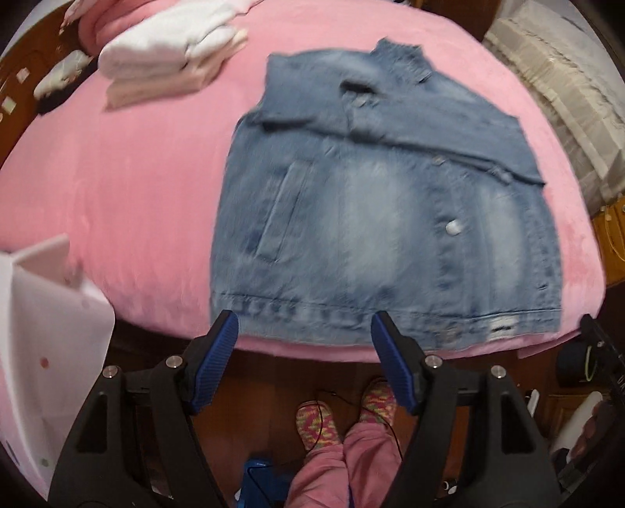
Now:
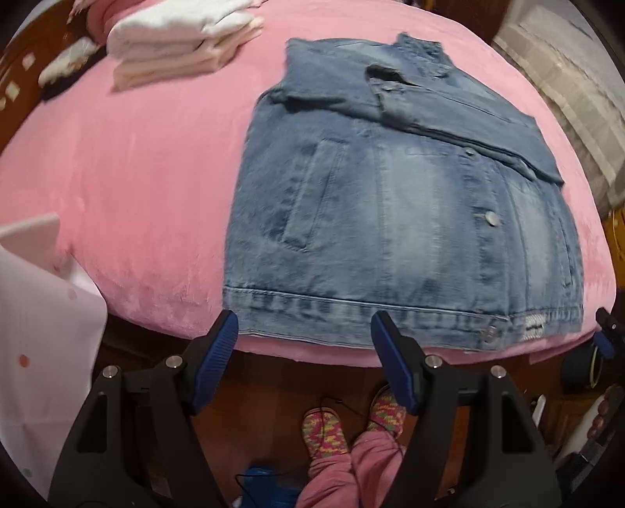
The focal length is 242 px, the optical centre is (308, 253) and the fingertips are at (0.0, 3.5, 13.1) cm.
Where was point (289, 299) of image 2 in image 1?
[263, 303]
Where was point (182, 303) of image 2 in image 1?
[178, 308]
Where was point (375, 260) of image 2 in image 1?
[336, 270]
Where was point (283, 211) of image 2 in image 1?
[257, 229]
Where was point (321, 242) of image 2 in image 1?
[289, 255]
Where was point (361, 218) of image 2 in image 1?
[325, 233]
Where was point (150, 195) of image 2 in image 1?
[146, 215]
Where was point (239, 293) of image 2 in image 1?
[222, 299]
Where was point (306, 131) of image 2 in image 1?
[279, 154]
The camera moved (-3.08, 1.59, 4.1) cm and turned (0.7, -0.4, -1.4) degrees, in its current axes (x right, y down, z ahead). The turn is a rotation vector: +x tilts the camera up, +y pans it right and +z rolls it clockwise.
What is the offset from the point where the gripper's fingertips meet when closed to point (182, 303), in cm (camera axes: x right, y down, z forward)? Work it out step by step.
Match in image 1: (178, 308)
Lens distortion: too large to triangulate
Depth by eye ~ 21.3 cm
Right of the camera ~ -12.5 cm
Down from the camera ~ 5.0 cm
Offset = (right, down, depth) - fingertips = (-12.5, 5.0, 21.3) - (0.0, 3.5, 13.1) = (-12.5, 1.5, 8.2) cm
If I closed now, would that point be between the fingertips? no
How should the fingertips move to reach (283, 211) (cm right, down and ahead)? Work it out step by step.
Match in image 1: (257, 229)
Lens distortion: small
With the camera's turn undone = (257, 229) rotated by (-0.7, 0.4, 1.4) degrees = (259, 231)
Parallax in x = 259 - 283 = -24 px
Pixels from centre = 259 - 308 = -49 px
Depth = (focal length * move right - pixels from centre * move ahead) / parallax = (242 * (-3.08) - (-49) * 4.1) / (-24) = (-745.36 - (-200.9)) / (-24) = -544.46 / (-24) = 22.7 cm
Right of the camera = (x - centre x) * depth / focal length = (283 - 308) * 22.7 / 242 = -2.3 cm
Down from the camera = (y - centre y) * depth / focal length = (211 - 253) * 22.7 / 242 = -3.9 cm
Offset = (right, down, depth) - fingertips = (-2.3, -3.9, 22.7) - (0.0, 3.5, 13.1) = (-2.3, -7.4, 9.6) cm
If I closed now, would that point be between the fingertips? no
